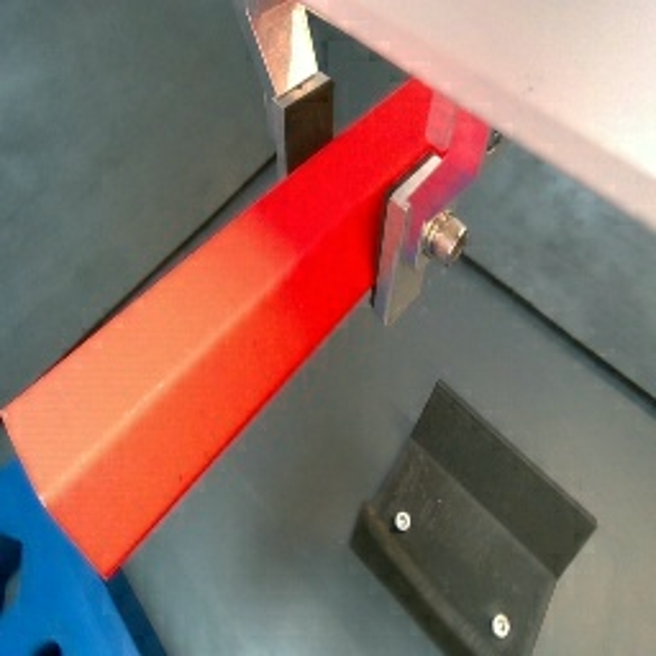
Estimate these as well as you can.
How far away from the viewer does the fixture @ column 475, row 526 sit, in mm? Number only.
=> 281
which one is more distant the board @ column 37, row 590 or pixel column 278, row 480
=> pixel column 278, row 480
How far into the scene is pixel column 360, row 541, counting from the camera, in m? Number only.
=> 0.280
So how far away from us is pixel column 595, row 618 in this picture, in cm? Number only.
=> 26.5
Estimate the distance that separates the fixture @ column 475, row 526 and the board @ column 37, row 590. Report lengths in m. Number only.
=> 0.274
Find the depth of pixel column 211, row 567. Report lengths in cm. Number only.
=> 27.4
